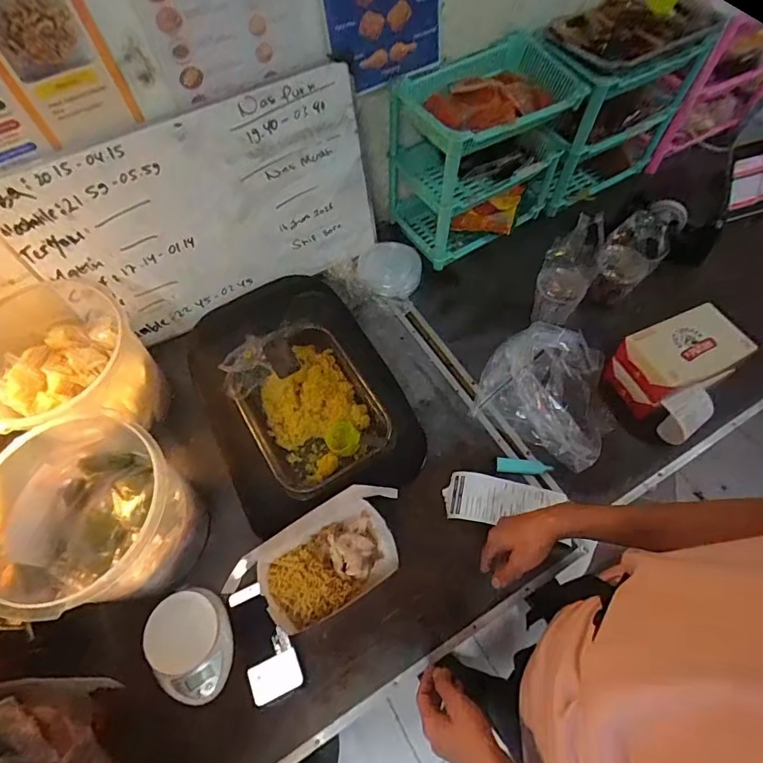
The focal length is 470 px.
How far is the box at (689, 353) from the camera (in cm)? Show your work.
Edge pixels: (613, 387), (737, 327)
True size: about 24.0 cm
Size in pixels = sqrt((737 - 613)^2 + (387 - 327)^2) = 138 px
Distance from the camera = focal length * true size / size in pixels = 470 * 24.0 / 138 = 81.7 cm
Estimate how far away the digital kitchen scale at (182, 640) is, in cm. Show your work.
Edge pixels: (191, 588), (190, 706)
True size: about 17.4 cm
Size in pixels = sqrt((191 - 190)^2 + (706 - 588)^2) = 118 px
Distance from the camera = focal length * true size / size in pixels = 470 * 17.4 / 118 = 69.3 cm
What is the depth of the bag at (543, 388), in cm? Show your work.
Edge pixels: (491, 355), (611, 430)
True size: about 25.1 cm
Size in pixels = sqrt((611 - 491)^2 + (430 - 355)^2) = 142 px
Distance from the camera = focal length * true size / size in pixels = 470 * 25.1 / 142 = 83.1 cm
